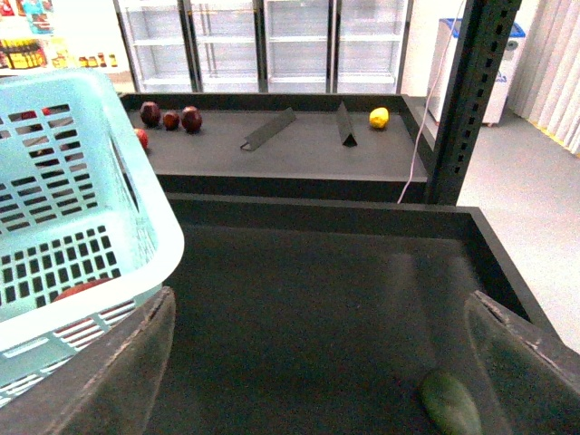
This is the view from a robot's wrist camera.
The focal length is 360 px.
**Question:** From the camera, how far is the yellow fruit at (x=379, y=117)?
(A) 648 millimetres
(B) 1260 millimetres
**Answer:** B

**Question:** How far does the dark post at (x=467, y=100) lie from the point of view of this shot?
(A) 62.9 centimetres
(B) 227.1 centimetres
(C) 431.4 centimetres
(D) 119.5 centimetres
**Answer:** A

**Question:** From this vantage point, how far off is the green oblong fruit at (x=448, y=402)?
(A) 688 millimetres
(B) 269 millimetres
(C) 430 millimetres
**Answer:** C

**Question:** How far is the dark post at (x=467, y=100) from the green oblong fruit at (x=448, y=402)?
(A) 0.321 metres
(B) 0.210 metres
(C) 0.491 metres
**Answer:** C

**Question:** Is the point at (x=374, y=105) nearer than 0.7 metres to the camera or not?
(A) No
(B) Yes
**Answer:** A

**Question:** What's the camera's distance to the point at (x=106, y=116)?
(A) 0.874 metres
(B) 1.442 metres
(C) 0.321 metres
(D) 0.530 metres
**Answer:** C

